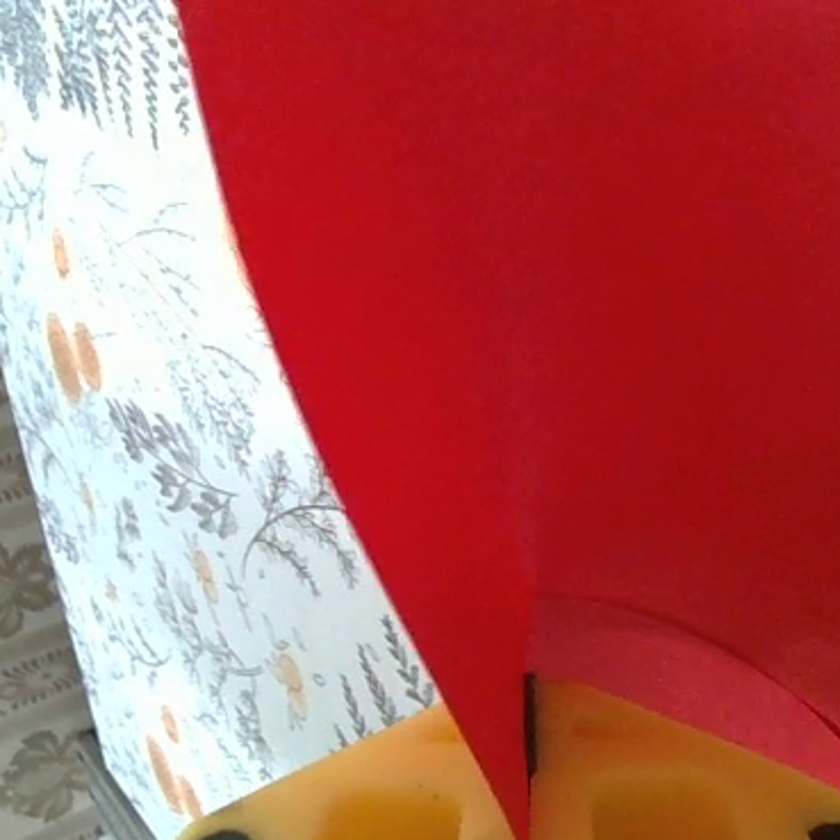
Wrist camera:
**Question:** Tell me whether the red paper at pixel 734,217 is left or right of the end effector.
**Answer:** right

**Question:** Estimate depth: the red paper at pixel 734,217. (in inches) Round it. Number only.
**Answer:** 3

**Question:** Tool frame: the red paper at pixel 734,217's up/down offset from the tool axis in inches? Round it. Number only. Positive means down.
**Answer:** -2

